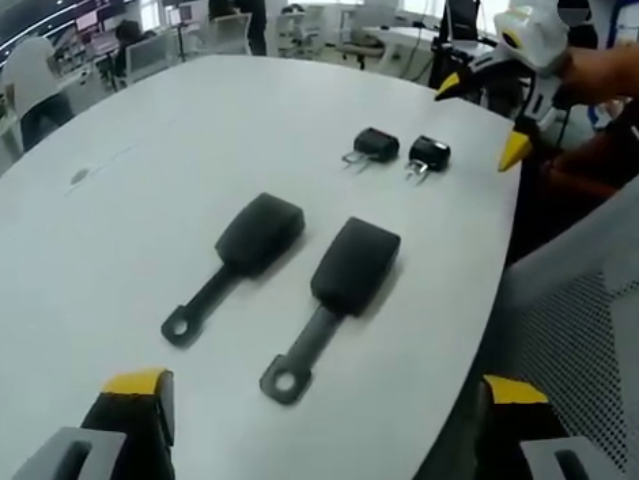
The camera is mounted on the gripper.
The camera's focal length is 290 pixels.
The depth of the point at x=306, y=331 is 20.7 centimeters.
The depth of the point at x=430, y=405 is 16.9 centimeters.
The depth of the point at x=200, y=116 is 46.4 centimeters.
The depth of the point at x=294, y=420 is 16.3 centimeters.
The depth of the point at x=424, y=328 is 21.0 centimeters.
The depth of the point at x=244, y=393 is 17.4 centimeters.
